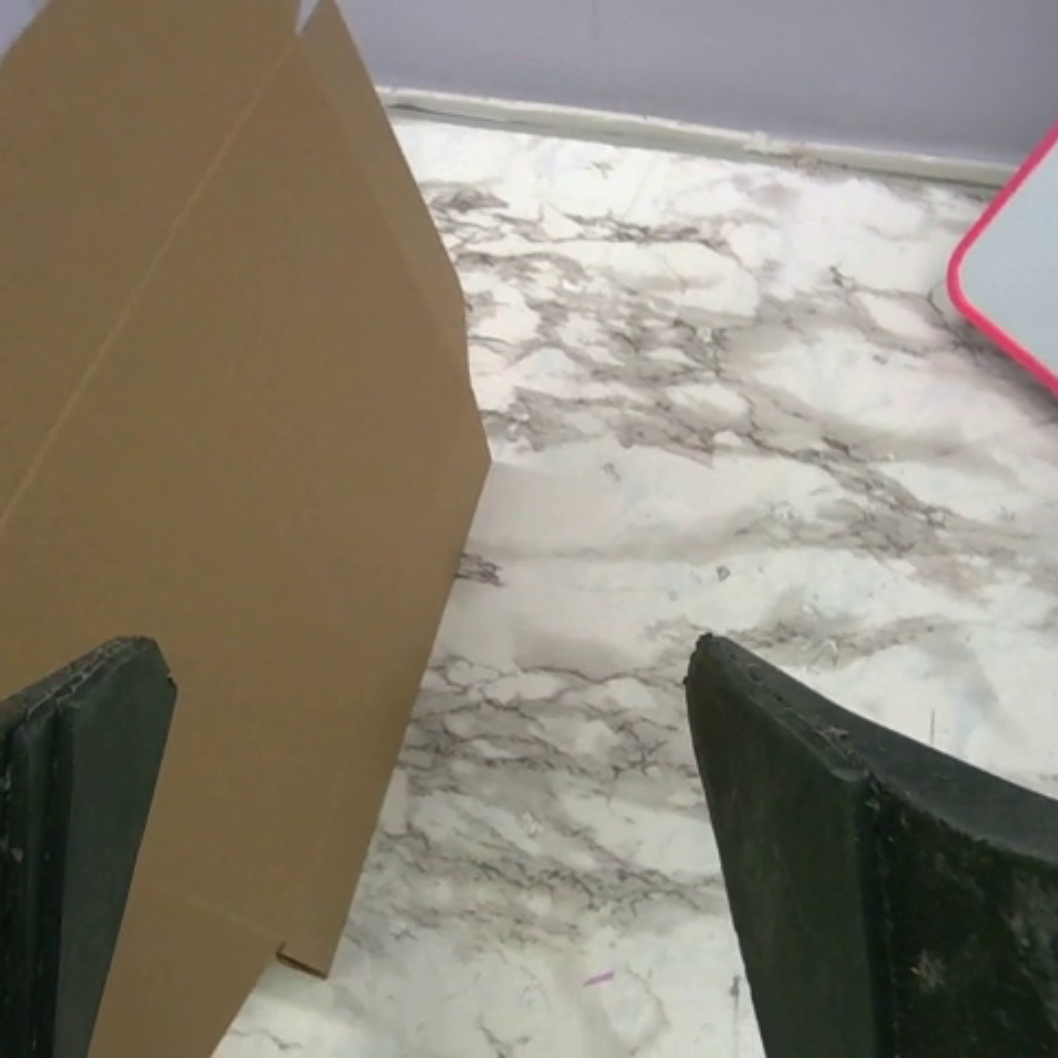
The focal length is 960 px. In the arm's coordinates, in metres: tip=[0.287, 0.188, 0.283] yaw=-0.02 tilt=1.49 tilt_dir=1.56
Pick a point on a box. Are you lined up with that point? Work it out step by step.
Box: pixel (98, 424)
Where the gripper would land if lowered straight down: (582, 981)
Gap right in the image ~ -0.094 m
Gap up in the image ~ 0.092 m
Image right, in the arm's axes = (cos(yaw), sin(yaw)) = (cos(-0.02), sin(-0.02)) = (1.000, -0.020)
Image up, in the arm's axes = (-sin(yaw), cos(yaw)) = (0.020, 1.000)
Move = gap right * image right + gap up * image up = -0.094 * (1.000, -0.020) + 0.092 * (0.020, 1.000) = (-0.092, 0.094) m
Goal = tip + move = (0.287, 0.188) + (-0.092, 0.094) = (0.195, 0.282) m
Distance to move = sqrt((-0.092)**2 + 0.094**2) = 0.132 m
Lined up (within 0.02 m)? 0.132 >= 0.02, so no
